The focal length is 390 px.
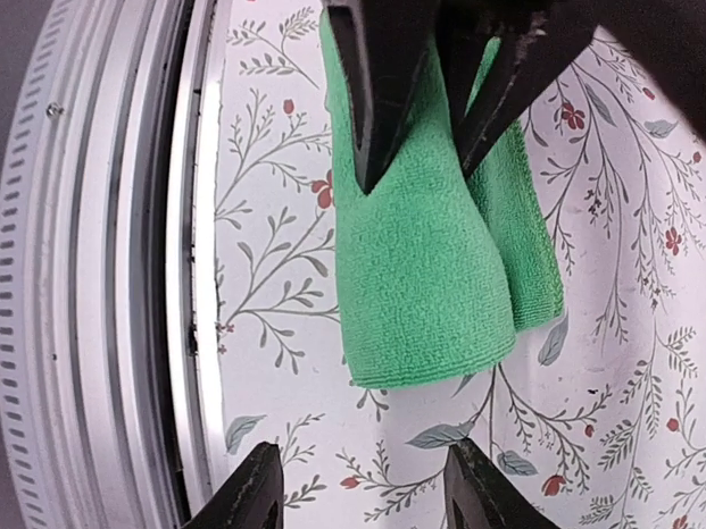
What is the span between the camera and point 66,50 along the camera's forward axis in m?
0.194

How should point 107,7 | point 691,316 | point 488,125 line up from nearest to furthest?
point 488,125, point 691,316, point 107,7

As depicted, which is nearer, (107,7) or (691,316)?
(691,316)

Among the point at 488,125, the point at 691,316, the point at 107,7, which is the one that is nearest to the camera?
the point at 488,125

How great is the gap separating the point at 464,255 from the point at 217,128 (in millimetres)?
139

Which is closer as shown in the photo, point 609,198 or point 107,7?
point 609,198

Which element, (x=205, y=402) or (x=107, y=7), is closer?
(x=205, y=402)

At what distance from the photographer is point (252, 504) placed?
0.070 metres

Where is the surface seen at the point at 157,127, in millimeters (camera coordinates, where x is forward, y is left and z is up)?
(192, 112, 77)

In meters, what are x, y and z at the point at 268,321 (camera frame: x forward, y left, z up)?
(0.168, 0.037, -0.025)

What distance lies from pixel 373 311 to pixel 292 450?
0.092 metres

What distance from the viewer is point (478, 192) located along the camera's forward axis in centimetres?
15.8

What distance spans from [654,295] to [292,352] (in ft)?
0.603

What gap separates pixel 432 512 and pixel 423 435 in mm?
42

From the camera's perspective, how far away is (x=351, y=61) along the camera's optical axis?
0.353 feet

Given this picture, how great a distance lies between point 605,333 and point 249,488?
0.169 m

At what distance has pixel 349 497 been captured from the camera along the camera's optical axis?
6.22 inches

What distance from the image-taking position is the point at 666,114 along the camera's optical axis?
168 millimetres

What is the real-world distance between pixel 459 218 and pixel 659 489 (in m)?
0.204

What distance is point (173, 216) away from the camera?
0.623 ft

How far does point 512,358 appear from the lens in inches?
6.32

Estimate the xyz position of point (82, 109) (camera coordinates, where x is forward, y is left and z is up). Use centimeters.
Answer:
(18.7, 16.8, 9.5)

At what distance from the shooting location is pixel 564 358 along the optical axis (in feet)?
0.521
